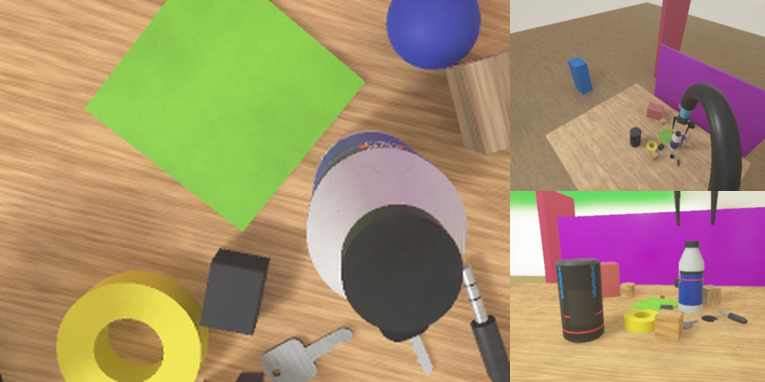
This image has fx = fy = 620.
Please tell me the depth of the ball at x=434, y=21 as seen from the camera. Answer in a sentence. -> By my estimate, the ball at x=434, y=21 is 0.235 metres from the camera.
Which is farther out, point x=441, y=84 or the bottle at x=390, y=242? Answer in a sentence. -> As for point x=441, y=84 and the bottle at x=390, y=242, the farther away is point x=441, y=84.
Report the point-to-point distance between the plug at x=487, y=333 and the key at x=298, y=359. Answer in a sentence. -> Measured point to point, the plug at x=487, y=333 and the key at x=298, y=359 are 0.092 metres apart.
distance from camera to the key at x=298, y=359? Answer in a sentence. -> The camera is separated from the key at x=298, y=359 by 0.304 metres.
